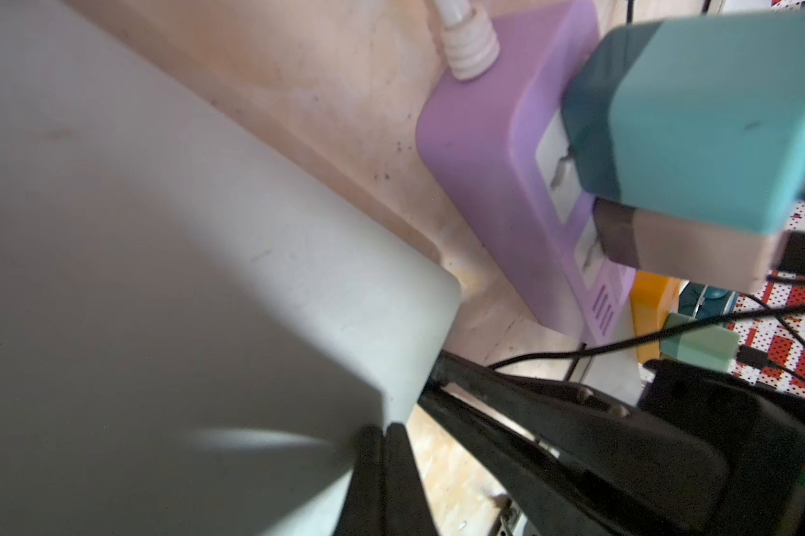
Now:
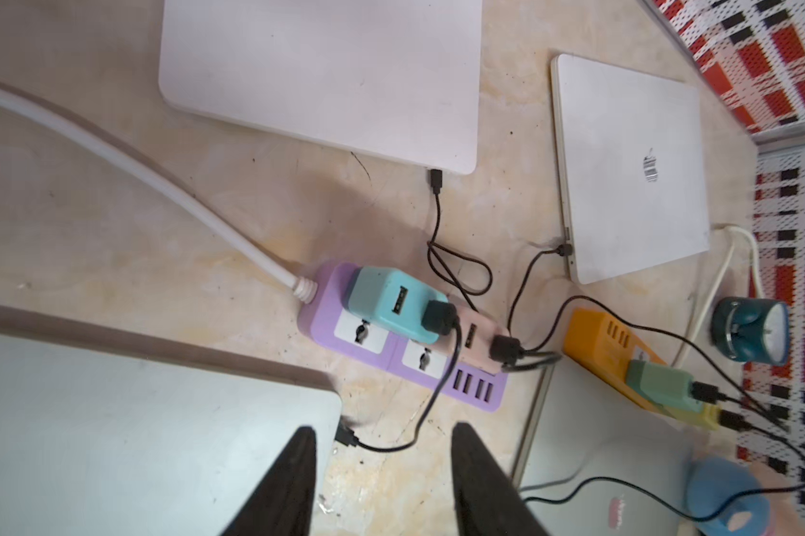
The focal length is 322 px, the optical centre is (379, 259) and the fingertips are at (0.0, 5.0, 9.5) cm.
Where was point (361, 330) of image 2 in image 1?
[559, 167]
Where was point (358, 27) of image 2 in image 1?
out of view
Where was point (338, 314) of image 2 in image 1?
[543, 127]
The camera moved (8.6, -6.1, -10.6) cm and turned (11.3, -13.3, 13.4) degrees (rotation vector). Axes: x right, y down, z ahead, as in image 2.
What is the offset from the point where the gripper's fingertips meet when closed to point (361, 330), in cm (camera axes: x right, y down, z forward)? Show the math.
In image 1: (559, 167)
Lens distortion: small
Corrected for the turn = (559, 167) rotated by (-11.3, 13.3, -13.4) degrees = (636, 171)
Shift in x = 636 - 361 = 275 px
Pixels from centre = 636 - 379 = 257 px
Depth = (focal length · move right - pixels from centre · move ahead) / shift = (322 · 8.6 - 257 · (-10.6)) / 275 = (2769.2 - (-2724.2)) / 275 = 5493.4 / 275 = 20.0 cm
Right of the camera ≈ -1.2 cm
Down from the camera ≈ 4.1 cm
From the fingertips = (right, down, depth) - fingertips = (-1.2, 4.1, 20.0) - (0.0, 5.0, 9.5) = (-1.2, -0.9, 10.5) cm
Between the fingers? no
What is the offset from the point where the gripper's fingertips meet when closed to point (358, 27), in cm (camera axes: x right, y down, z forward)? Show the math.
In image 1: out of view, so can't triangulate
Depth by eye ≈ 21.0 cm
Right of the camera ≈ -1.4 cm
Down from the camera ≈ -14.2 cm
From the fingertips = (right, down, depth) - fingertips = (-1.4, -14.2, 21.0) - (0.0, 5.0, 9.5) = (-1.4, -19.2, 11.5) cm
Between the fingers? no
